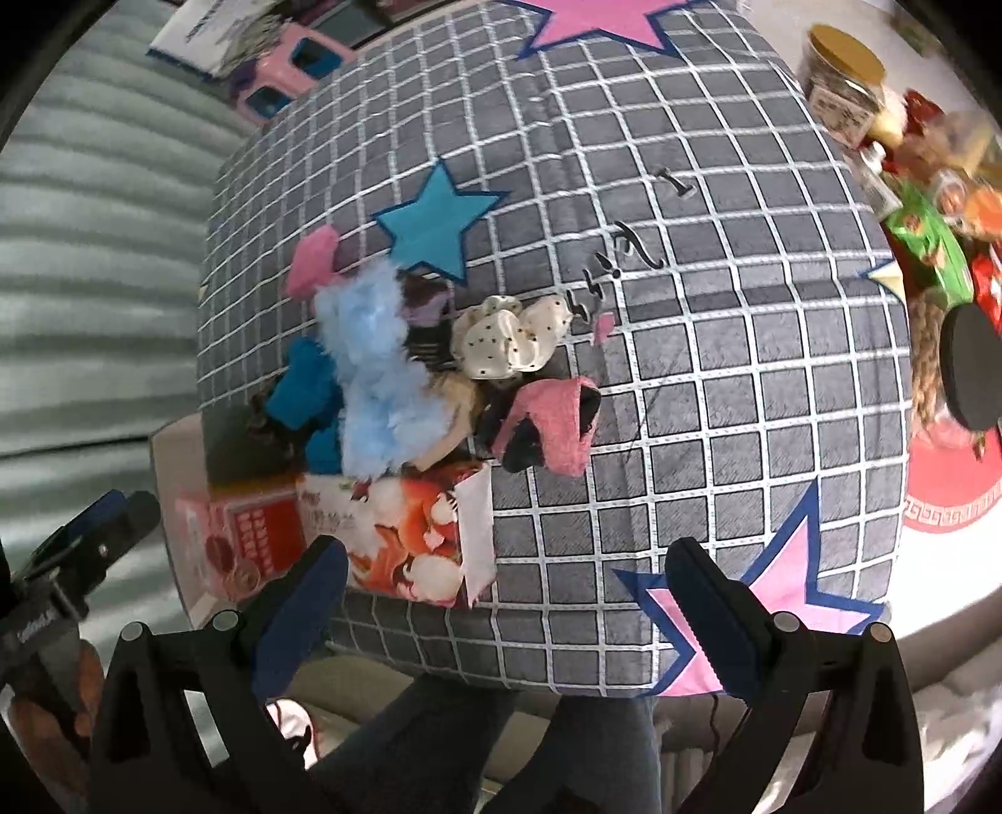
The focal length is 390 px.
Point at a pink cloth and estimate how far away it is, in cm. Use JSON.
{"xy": [551, 402], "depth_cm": 22.3}
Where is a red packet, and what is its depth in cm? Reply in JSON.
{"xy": [415, 535], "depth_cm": 23.6}
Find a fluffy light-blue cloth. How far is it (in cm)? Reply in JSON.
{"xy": [391, 419], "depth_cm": 21.3}
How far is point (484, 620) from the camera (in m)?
0.288
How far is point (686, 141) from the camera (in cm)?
21.3
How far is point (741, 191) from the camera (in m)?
0.204
